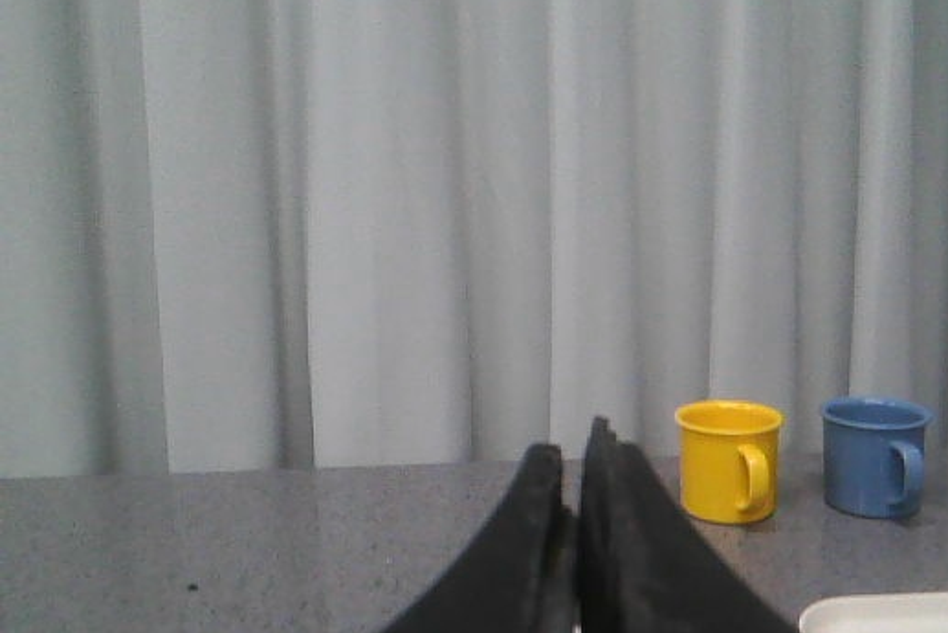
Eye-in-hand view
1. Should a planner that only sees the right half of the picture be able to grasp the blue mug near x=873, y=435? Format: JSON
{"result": "yes"}
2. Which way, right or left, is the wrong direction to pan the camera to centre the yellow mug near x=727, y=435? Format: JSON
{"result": "left"}
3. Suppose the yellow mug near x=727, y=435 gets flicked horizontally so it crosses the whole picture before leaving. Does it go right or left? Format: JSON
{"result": "left"}
